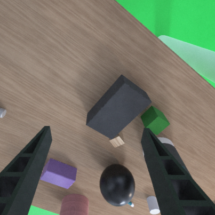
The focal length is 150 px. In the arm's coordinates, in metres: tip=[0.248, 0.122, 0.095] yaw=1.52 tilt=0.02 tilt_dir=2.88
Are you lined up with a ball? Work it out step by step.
Ball: at (116, 185)
Where the gripper would land: (97, 75)
Error right in the image ≈ 0.041 m
Error up in the image ≈ -0.197 m
Image right, in the arm's axes = (cos(yaw), sin(yaw)) = (cos(1.52), sin(1.52)) = (0.051, 0.999)
Image up, in the arm's axes = (-sin(yaw), cos(yaw)) = (-0.999, 0.051)
Move = error right * image right + error up * image up = 0.041 * (0.051, 0.999) + (-0.197) * (-0.999, 0.051) = (0.199, 0.031) m
New position = tip + move = (0.248, 0.122) + (0.199, 0.031) = (0.447, 0.153) m
Length of the move = sqrt(0.199^2 + 0.031^2) = 0.201 m
Lined up (within 0.02 m)? 0.201 >= 0.02, so no
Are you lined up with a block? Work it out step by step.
Block: at (154, 120)
Where the gripper would land: (97, 75)
Error right in the image ≈ 0.095 m
Error up in the image ≈ -0.063 m
Image right, in the arm's axes = (cos(yaw), sin(yaw)) = (cos(1.52), sin(1.52)) = (0.051, 0.999)
Image up, in the arm's axes = (-sin(yaw), cos(yaw)) = (-0.999, 0.051)
Move = error right * image right + error up * image up = 0.095 * (0.051, 0.999) + (-0.063) * (-0.999, 0.051) = (0.068, 0.092) m
New position = tip + move = (0.248, 0.122) + (0.068, 0.092) = (0.316, 0.214) m
Length of the move = sqrt(0.068^2 + 0.092^2) = 0.114 m
Lined up (within 0.02 m)? 0.114 >= 0.02, so no
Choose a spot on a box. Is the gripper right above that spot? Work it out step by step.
Box: at (117, 108)
Where the gripper would land: (97, 75)
Error right in the image ≈ 0.032 m
Error up in the image ≈ -0.039 m
Image right, in the arm's axes = (cos(yaw), sin(yaw)) = (cos(1.52), sin(1.52)) = (0.051, 0.999)
Image up, in the arm's axes = (-sin(yaw), cos(yaw)) = (-0.999, 0.051)
Move = error right * image right + error up * image up = 0.032 * (0.051, 0.999) + (-0.039) * (-0.999, 0.051) = (0.041, 0.030) m
New position = tip + move = (0.248, 0.122) + (0.041, 0.030) = (0.289, 0.152) m
Length of the move = sqrt(0.041^2 + 0.030^2) = 0.051 m
Lined up (within 0.02 m)? 0.051 >= 0.02, so no
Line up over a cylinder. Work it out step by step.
Cylinder: at (153, 205)
Where the gripper would land: (97, 75)
Error right in the image ≈ 0.151 m
Error up in the image ≈ -0.344 m
Image right, in the arm's axes = (cos(yaw), sin(yaw)) = (cos(1.52), sin(1.52)) = (0.051, 0.999)
Image up, in the arm's axes = (-sin(yaw), cos(yaw)) = (-0.999, 0.051)
Move = error right * image right + error up * image up = 0.151 * (0.051, 0.999) + (-0.344) * (-0.999, 0.051) = (0.351, 0.133) m
New position = tip + move = (0.248, 0.122) + (0.351, 0.133) = (0.599, 0.255) m
Length of the move = sqrt(0.351^2 + 0.133^2) = 0.375 m
Lined up before the move (within 0.02 m)? 0.375 >= 0.02, so no
